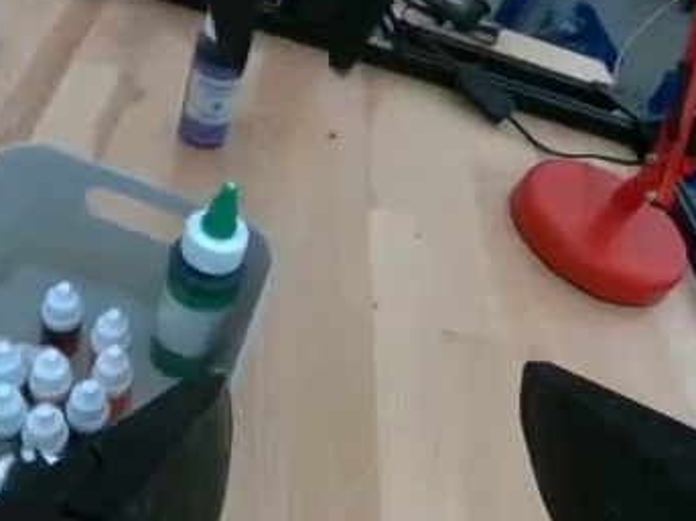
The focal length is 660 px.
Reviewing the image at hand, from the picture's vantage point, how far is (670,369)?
0.471 meters

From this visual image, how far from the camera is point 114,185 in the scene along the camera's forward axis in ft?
1.015

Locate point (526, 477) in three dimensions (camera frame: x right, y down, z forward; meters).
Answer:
(0.099, 0.121, 0.364)

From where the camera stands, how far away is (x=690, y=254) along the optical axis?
1.905 ft

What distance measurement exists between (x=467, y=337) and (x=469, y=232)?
10.5 centimetres

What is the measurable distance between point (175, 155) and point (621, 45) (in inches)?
120.82

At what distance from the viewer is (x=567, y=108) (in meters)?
0.663

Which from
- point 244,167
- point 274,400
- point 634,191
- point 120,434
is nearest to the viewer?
point 120,434

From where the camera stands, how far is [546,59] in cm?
74.6

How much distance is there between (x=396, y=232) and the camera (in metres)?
0.470

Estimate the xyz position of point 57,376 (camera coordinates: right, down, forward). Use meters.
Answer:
(-0.122, 0.049, 0.267)

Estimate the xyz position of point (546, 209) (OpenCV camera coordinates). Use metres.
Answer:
(0.151, -0.038, 0.507)

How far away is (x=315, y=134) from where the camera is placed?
518 mm

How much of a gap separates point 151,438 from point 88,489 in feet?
0.040

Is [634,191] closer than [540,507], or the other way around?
[540,507]

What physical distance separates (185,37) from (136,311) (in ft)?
0.976

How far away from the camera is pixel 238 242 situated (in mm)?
273

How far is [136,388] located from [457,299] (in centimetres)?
22.2

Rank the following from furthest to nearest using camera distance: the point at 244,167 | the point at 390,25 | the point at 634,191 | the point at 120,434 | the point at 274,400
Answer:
the point at 390,25 > the point at 634,191 > the point at 244,167 > the point at 274,400 > the point at 120,434

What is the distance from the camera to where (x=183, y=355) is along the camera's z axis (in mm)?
317

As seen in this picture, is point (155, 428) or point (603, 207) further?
point (603, 207)

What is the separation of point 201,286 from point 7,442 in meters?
0.105

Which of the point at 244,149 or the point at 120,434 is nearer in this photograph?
the point at 120,434
